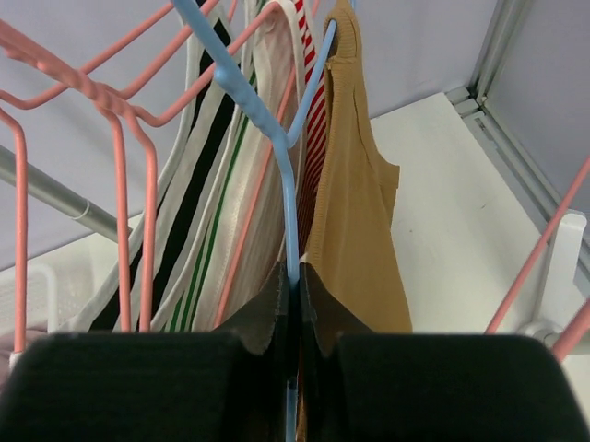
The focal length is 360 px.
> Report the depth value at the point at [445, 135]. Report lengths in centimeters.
58.6cm.
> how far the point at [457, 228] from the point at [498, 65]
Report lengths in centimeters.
About 27.5cm, straight-line.
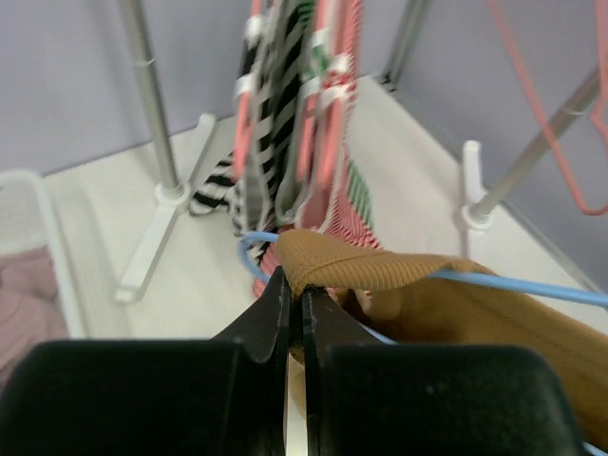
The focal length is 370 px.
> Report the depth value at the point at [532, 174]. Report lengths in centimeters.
69.1cm.
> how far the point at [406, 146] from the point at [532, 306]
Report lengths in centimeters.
About 60.7cm, straight-line.
